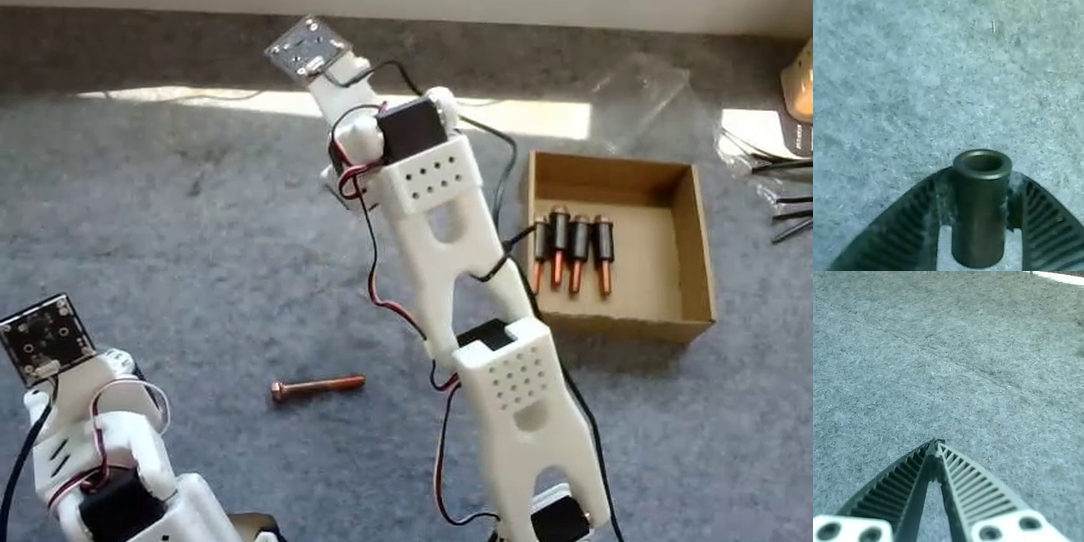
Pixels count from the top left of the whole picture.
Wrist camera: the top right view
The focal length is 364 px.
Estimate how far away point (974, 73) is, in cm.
22.5
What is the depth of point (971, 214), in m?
0.115
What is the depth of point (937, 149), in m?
0.223
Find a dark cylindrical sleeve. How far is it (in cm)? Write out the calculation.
Pixel: (981, 209)
Edge pixels: (980, 149), (980, 268)
Size in pixels = 268 - 149 = 119 px
Actual size: about 3.9 cm
Depth = focal length * actual size / size in pixels = 364 * 3.9 / 119 = 11.9 cm
